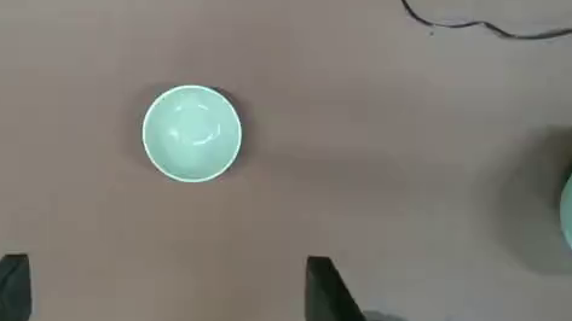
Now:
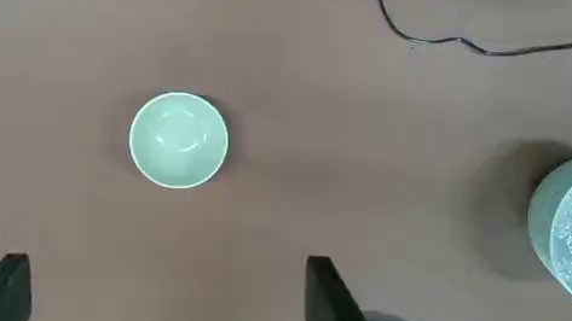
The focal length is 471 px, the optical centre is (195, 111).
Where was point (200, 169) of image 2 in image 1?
[214, 162]
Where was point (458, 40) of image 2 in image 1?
[482, 24]
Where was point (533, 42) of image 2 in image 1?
[564, 25]
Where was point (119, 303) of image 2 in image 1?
[136, 297]
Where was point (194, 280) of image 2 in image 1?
[211, 275]
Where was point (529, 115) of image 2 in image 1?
[559, 101]
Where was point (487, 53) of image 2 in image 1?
[513, 37]
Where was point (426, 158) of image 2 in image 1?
[449, 149]
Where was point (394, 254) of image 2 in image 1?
[417, 247]
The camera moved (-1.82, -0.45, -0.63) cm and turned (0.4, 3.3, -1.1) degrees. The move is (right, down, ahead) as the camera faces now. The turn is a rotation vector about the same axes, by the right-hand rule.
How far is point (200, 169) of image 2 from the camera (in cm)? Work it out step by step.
Same point in image 1: (214, 162)
Lens distortion: small
With the camera's turn undone = (214, 162) rotated by (-0.4, -3.3, 1.1) degrees = (186, 165)
Shift in x = 186 - 200 = -14 px
Pixels from centre = 186 - 195 = -9 px
Depth = (focal length × move right - pixels from centre × move ahead) / shift = (471 × (-1.82) - (-9) × (-0.63)) / (-14) = (-857.22 - 5.67) / (-14) = -862.89 / (-14) = 61.6 cm
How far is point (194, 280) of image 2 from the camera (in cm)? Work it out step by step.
Same point in image 1: (211, 275)
Lens distortion: small
With the camera's turn undone = (211, 275) rotated by (-0.4, -3.3, 1.1) degrees = (181, 279)
Shift in x = 181 - 194 = -13 px
Pixels from centre = 181 - 195 = -14 px
Depth = (focal length × move right - pixels from centre × move ahead) / shift = (471 × (-1.82) - (-14) × (-0.63)) / (-13) = (-857.22 - 8.82) / (-13) = -866.04 / (-13) = 66.6 cm
